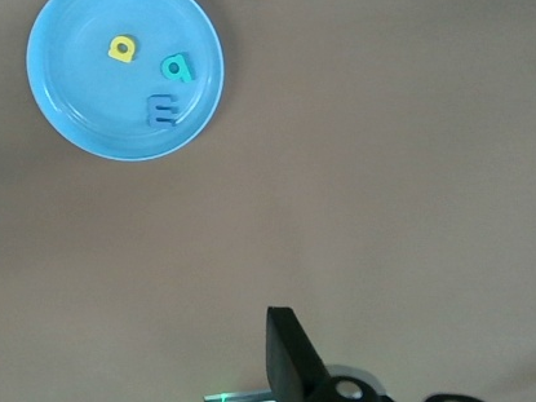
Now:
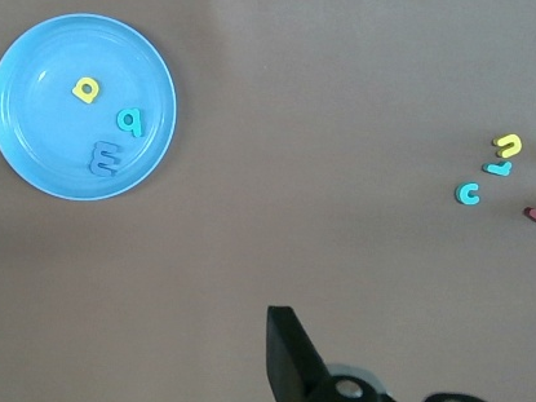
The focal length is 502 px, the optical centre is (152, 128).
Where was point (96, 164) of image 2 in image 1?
[154, 119]
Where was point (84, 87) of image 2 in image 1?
[119, 46]
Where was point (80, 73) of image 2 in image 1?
[111, 33]
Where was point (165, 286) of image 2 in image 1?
[254, 214]
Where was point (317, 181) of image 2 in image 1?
[397, 79]
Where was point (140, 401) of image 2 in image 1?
[254, 313]
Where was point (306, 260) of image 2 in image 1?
[398, 161]
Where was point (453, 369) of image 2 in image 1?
out of view
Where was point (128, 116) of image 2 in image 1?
[173, 65]
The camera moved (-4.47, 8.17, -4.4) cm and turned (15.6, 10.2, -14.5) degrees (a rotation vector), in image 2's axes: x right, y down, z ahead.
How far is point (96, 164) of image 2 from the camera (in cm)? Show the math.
Same point in image 1: (154, 119)
Lens distortion: small
Without the rotation = (154, 119) rotated by (-15.6, -10.2, 14.5) degrees = (47, 247)
Disparity in y = 247 − 164 = 83 px
Pixels from centre = 247 − 128 = 119 px
Depth = (focal length × move down − pixels from centre × move ahead) ÷ disparity = (502 × 8.17 − 119 × (-4.4)) ÷ 83 = (4101.34 − (-523.6)) ÷ 83 = 4624.94 ÷ 83 = 55.7 cm
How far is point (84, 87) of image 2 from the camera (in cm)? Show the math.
Same point in image 1: (119, 46)
Lens distortion: small
Without the rotation = (119, 46) rotated by (-15.6, -10.2, 14.5) degrees = (33, 165)
Disparity in y = 165 − 87 = 78 px
Pixels from centre = 165 − 128 = 37 px
Depth = (focal length × move down − pixels from centre × move ahead) ÷ disparity = (502 × 8.17 − 37 × (-4.4)) ÷ 78 = (4101.34 − (-162.8)) ÷ 78 = 4264.14 ÷ 78 = 54.7 cm
